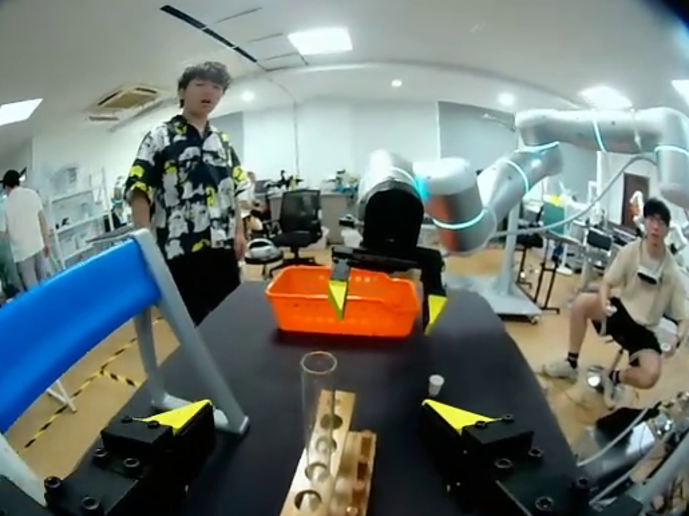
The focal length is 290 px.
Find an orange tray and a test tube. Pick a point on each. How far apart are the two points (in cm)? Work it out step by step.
Orange tray: at (383, 306), depth ≈ 50.1 cm
Test tube: at (317, 364), depth ≈ 16.3 cm
Gap across the image ≈ 12.4 cm
Depth gap = 50.1 − 16.3 = 33.8 cm
Distance = √(gap across the image² + depth gap²) = √(12.4² + 33.8²) = 36.0 cm
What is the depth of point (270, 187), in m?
4.32
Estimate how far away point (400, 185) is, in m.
0.29
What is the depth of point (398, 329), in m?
0.53
